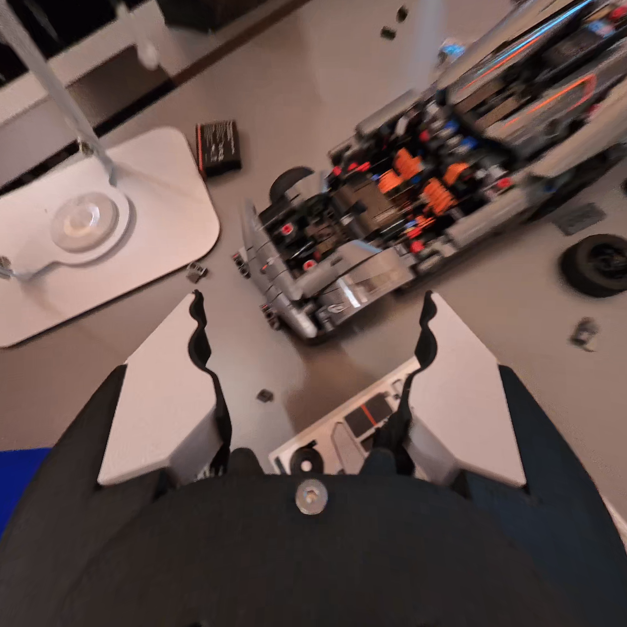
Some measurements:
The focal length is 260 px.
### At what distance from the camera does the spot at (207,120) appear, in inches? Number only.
11.0

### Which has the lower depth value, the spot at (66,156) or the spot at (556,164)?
spot at (556,164)

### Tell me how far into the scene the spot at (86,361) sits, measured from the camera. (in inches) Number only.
8.5

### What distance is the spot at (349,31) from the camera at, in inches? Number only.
11.5

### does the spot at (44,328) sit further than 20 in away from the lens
Nope.

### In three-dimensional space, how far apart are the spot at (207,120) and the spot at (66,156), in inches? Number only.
6.6

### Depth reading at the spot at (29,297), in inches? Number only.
9.2

